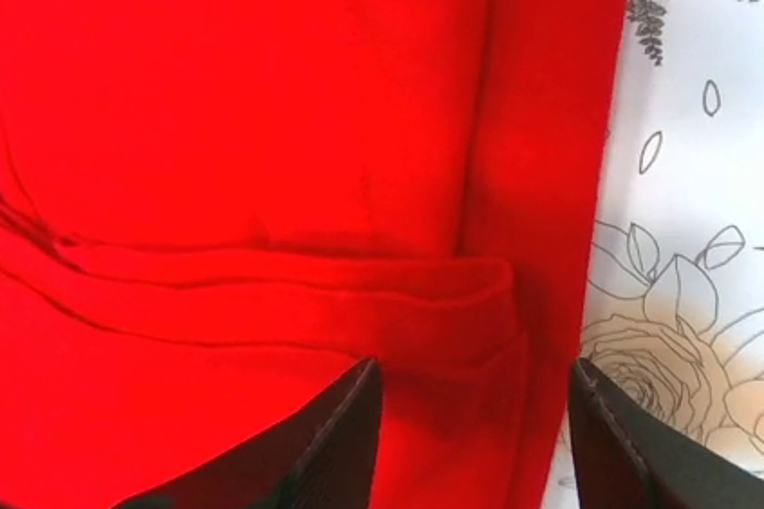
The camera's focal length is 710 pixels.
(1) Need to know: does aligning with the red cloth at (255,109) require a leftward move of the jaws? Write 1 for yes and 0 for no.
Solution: 1
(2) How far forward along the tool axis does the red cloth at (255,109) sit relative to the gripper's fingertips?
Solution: Looks like 47 millimeters.
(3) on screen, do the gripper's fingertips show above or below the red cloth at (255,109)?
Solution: The gripper's fingertips appear below the red cloth at (255,109) in the image.
